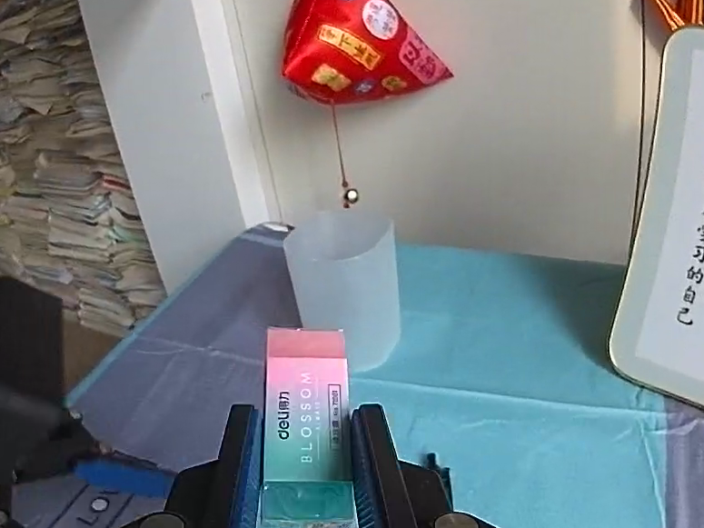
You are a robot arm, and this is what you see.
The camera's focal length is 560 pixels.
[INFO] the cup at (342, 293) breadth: 6.9 cm.
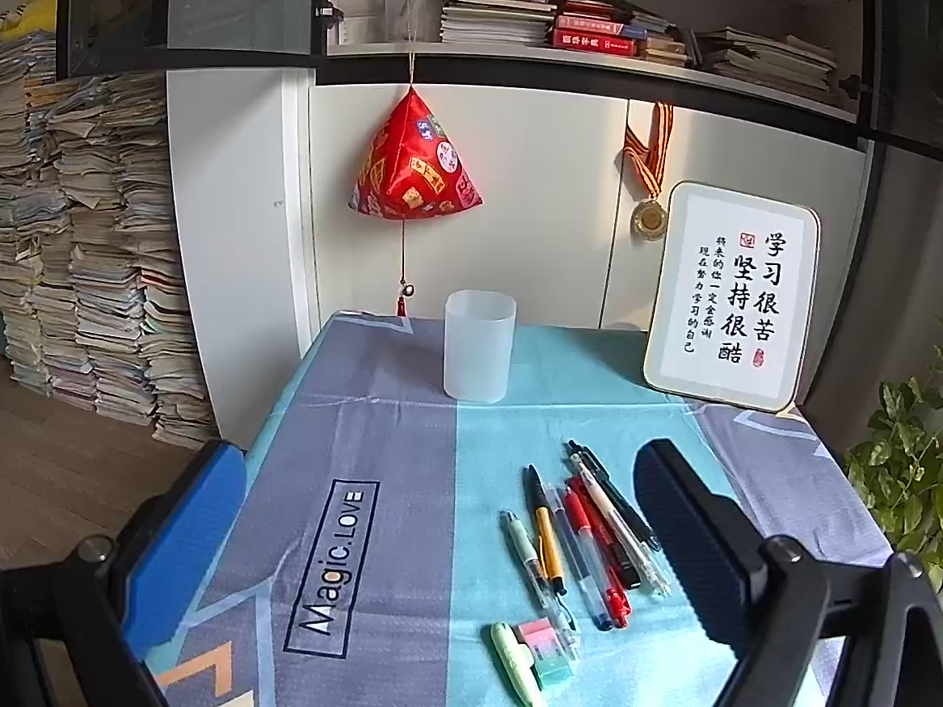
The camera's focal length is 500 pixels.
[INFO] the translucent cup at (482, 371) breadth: 6.4 cm.
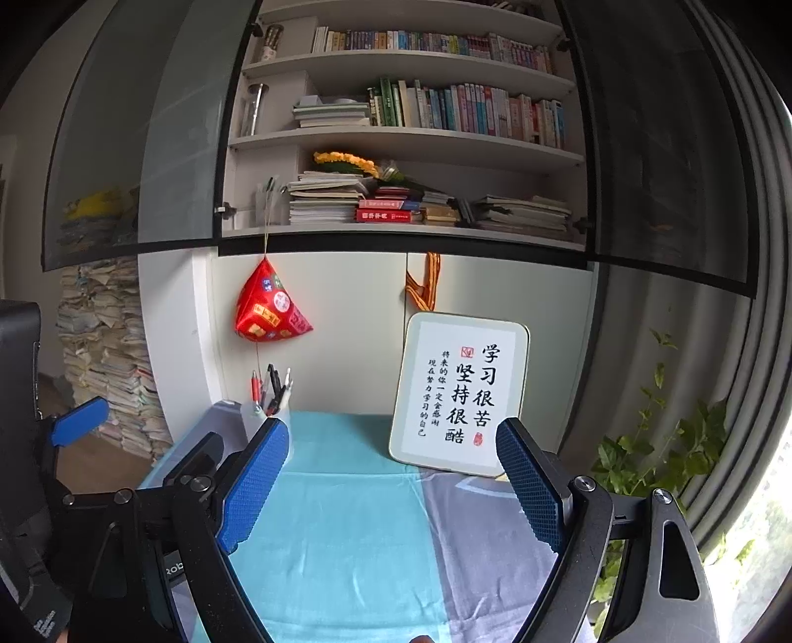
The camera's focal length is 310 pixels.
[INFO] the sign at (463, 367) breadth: 19.0 cm.
